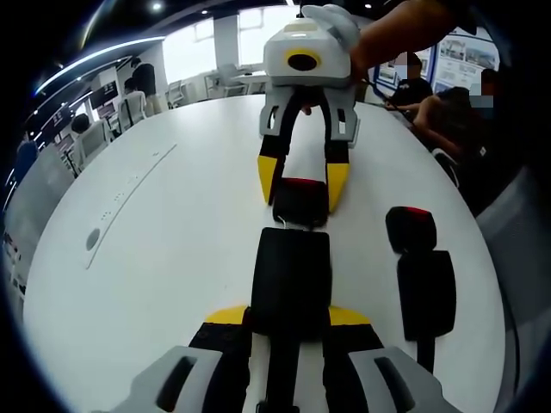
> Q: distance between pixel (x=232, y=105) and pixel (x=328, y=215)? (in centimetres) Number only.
53.1
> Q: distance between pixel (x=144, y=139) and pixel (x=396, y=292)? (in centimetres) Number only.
64.3
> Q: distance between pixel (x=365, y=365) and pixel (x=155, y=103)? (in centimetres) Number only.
356.8
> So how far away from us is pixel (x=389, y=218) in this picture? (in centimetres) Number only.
16.2
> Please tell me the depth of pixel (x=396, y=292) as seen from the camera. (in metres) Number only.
0.126
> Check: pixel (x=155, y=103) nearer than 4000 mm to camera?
Yep
